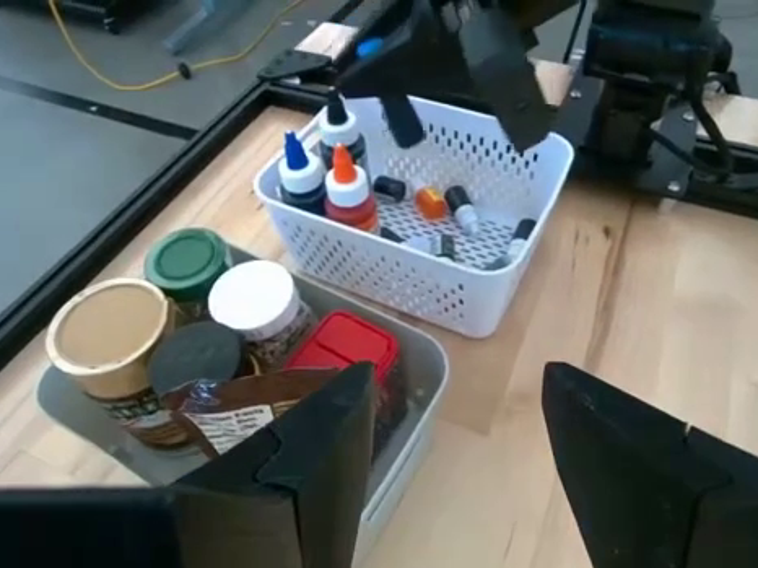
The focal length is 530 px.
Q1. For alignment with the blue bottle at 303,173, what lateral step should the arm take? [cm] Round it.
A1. Around 8 cm left.

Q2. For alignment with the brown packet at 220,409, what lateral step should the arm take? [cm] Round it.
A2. Around 10 cm left.

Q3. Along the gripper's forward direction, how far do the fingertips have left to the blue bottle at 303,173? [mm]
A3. 258 mm forward.

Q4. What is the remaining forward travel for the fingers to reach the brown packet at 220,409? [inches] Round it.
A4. Around 4 in forward.

